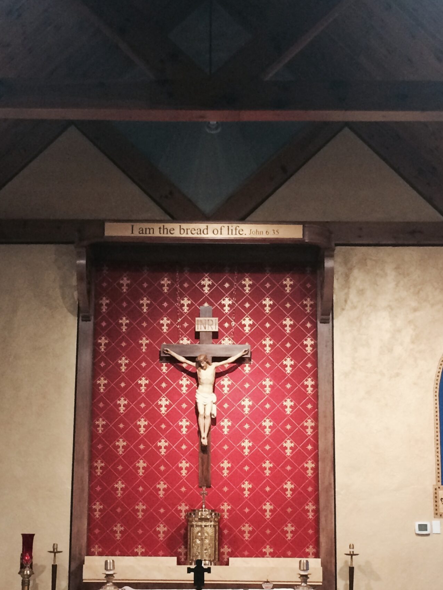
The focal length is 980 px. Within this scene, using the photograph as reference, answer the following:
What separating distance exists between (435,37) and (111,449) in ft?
13.6

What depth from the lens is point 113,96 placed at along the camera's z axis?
18.7 ft

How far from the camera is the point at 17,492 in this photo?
8034 millimetres

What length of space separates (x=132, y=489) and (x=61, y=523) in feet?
2.14

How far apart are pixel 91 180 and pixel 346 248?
2.31 metres

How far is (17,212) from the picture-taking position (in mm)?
8547

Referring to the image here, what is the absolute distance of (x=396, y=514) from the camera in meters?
8.04

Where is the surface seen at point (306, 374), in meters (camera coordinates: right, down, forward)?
(0.73, 0.68, 8.37)

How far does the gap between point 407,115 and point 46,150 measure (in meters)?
3.97

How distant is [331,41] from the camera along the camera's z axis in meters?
8.02

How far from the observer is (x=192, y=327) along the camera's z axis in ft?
27.9

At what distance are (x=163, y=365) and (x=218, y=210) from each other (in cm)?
141

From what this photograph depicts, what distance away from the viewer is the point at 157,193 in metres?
8.50

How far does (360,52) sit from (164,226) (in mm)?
2095

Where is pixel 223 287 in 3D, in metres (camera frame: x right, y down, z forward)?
(0.02, -0.06, 8.56)

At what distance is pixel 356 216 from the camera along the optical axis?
858cm

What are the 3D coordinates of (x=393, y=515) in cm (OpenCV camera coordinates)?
(143, 183, 804)

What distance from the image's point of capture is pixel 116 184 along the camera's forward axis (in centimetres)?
861
